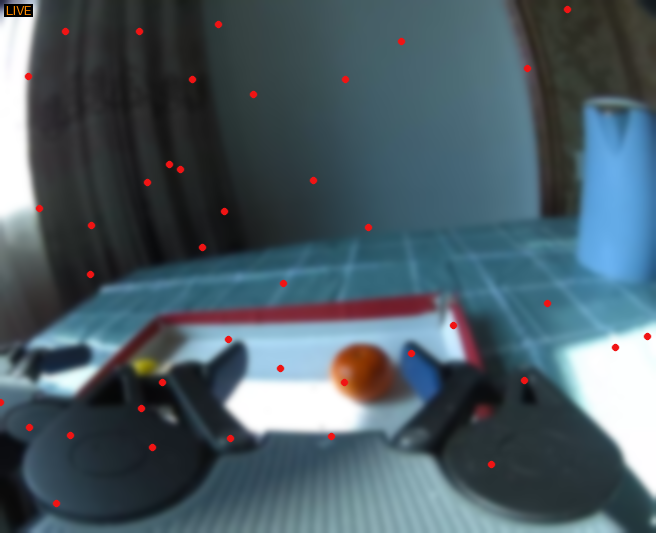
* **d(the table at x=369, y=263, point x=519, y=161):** 0.73 meters
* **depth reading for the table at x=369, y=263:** 0.45 meters
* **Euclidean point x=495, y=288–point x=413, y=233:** 0.27 meters
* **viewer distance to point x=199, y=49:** 1.04 meters
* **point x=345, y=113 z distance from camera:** 0.98 meters
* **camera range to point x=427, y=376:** 0.11 meters
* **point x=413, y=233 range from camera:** 0.56 meters
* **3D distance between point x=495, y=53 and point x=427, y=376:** 1.05 meters
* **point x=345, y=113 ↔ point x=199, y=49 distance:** 0.80 meters
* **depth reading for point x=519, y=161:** 0.78 meters
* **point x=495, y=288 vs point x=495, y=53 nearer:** point x=495, y=288
